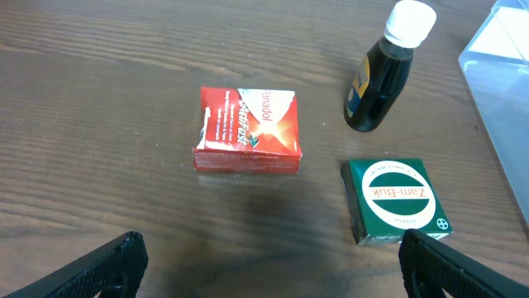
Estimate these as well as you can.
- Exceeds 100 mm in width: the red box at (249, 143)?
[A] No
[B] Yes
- A
